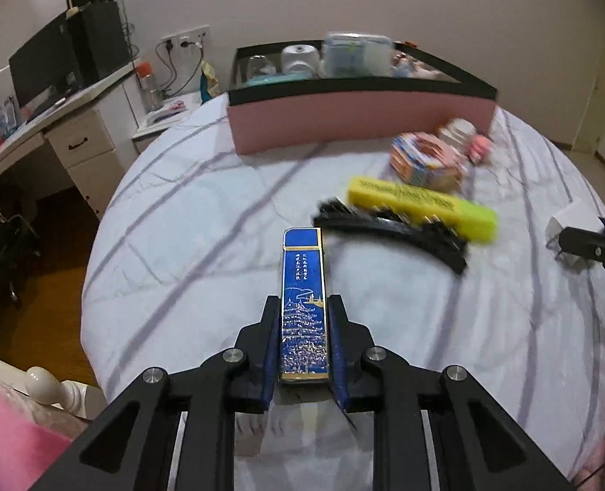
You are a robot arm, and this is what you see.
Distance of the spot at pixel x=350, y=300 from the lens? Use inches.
4.9
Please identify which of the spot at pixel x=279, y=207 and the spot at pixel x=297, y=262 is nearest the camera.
spot at pixel x=297, y=262
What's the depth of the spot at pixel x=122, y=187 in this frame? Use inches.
7.8
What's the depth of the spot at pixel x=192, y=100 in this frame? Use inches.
40.2
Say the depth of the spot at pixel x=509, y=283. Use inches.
4.8
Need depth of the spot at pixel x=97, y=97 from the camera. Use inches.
24.5
